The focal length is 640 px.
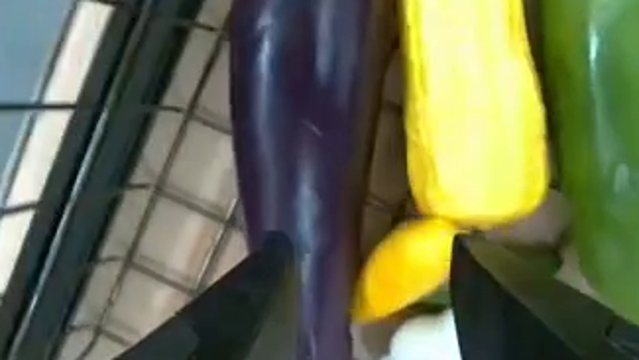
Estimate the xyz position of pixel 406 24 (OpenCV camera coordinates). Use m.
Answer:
(0.022, -0.040, 0.162)

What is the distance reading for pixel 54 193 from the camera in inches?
7.82

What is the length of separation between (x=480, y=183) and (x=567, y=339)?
0.094 metres

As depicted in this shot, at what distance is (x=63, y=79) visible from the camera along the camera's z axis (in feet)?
0.630

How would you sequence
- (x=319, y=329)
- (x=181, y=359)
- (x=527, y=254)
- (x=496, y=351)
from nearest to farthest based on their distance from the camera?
(x=181, y=359), (x=496, y=351), (x=319, y=329), (x=527, y=254)

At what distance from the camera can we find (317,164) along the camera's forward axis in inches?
6.59

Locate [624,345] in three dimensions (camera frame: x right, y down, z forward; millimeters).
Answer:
(32, 17, 68)

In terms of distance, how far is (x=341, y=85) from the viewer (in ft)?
0.535

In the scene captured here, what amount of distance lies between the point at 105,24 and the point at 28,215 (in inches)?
2.59

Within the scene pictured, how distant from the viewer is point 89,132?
0.631 ft

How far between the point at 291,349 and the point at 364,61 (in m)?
0.090

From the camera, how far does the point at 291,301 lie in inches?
3.68

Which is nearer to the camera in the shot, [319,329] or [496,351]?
[496,351]

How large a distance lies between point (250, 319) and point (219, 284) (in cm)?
1.3

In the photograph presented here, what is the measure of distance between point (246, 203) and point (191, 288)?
59mm

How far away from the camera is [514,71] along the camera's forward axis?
15.5cm

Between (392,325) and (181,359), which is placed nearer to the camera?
(181,359)

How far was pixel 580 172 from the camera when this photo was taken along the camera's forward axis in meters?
0.163

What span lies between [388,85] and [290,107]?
47 mm

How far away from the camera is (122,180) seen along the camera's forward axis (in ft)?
0.678

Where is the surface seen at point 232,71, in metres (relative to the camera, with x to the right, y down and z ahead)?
(-0.023, -0.029, 0.169)

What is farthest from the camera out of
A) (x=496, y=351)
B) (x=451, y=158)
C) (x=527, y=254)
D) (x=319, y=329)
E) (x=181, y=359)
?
(x=527, y=254)
